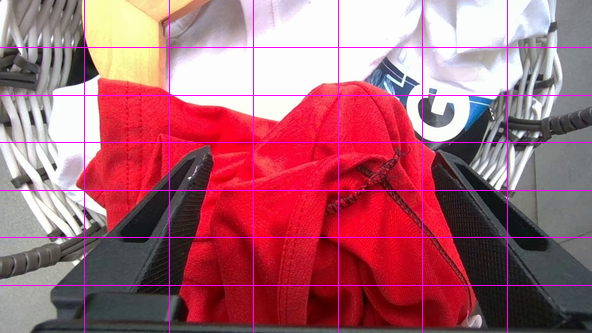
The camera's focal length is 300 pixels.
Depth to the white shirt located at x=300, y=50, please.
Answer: ~203 millimetres
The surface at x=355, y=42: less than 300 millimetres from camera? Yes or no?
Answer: Yes
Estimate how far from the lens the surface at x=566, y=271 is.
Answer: ~68 millimetres
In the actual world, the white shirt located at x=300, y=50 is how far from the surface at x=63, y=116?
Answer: ~159 millimetres
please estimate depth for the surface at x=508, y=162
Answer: ~231 millimetres
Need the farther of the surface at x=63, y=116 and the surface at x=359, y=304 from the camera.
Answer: The surface at x=63, y=116
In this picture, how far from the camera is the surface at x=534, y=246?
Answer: ~78 millimetres
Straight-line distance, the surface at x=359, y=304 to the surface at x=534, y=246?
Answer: ~73 millimetres
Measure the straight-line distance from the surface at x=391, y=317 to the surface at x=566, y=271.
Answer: ~75 millimetres
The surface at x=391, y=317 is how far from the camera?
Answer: ~128 millimetres
